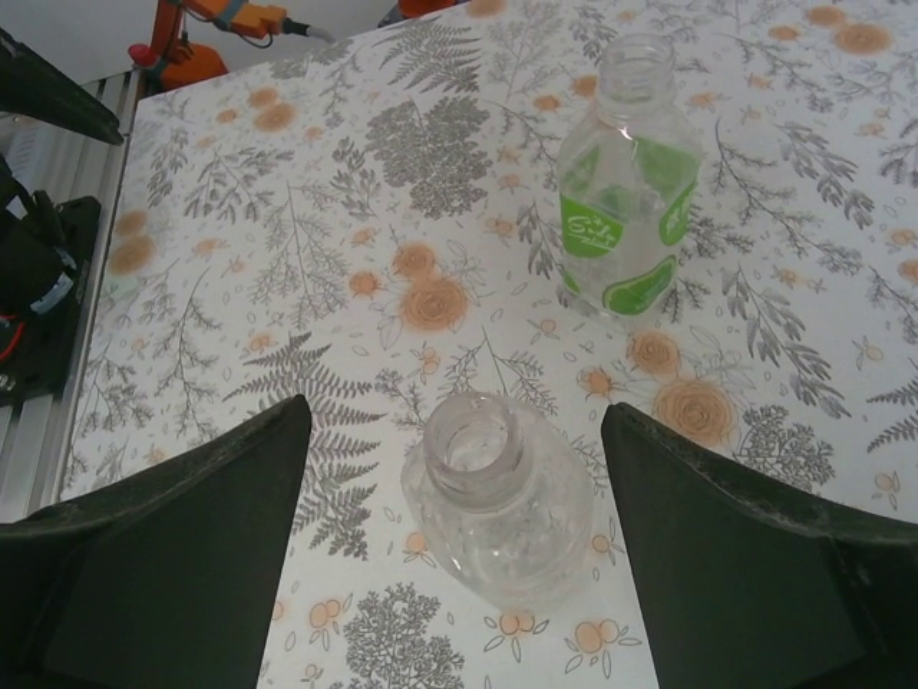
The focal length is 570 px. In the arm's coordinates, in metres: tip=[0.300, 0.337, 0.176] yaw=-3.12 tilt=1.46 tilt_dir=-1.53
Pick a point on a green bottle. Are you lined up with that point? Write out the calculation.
Green bottle: at (628, 161)
Going straight down, the gripper lands at: (459, 427)
Offset right in the picture ≈ 0.070 m
Offset up in the picture ≈ 0.138 m
Picture right, in the arm's axes = (cos(yaw), sin(yaw)) = (cos(-3.12), sin(-3.12)) = (-1.000, -0.022)
Picture up, in the arm's axes = (-sin(yaw), cos(yaw)) = (0.022, -1.000)
Move = offset right × picture right + offset up × picture up = 0.070 × (-1.000, -0.022) + 0.138 × (0.022, -1.000) = (-0.067, -0.140) m
Goal = tip + move = (0.300, 0.337) + (-0.067, -0.140) = (0.233, 0.197) m
Length of the move = √((-0.067)² + (-0.140)²) = 0.155 m
Lined up (within 0.02 m)? 0.155 ≥ 0.02, so no
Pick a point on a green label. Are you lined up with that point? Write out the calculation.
Green label: at (591, 233)
Going straight down, the gripper lands at: (459, 427)
Offset right in the picture ≈ 0.054 m
Offset up in the picture ≈ 0.135 m
Picture right, in the arm's axes = (cos(yaw), sin(yaw)) = (cos(-3.12), sin(-3.12)) = (-1.000, -0.022)
Picture up, in the arm's axes = (-sin(yaw), cos(yaw)) = (0.022, -1.000)
Move = offset right × picture right + offset up × picture up = 0.054 × (-1.000, -0.022) + 0.135 × (0.022, -1.000) = (-0.051, -0.136) m
Goal = tip + move = (0.300, 0.337) + (-0.051, -0.136) = (0.249, 0.201) m
Length of the move = √((-0.051)² + (-0.136)²) = 0.145 m
Lined up (within 0.02 m)? 0.145 ≥ 0.02, so no
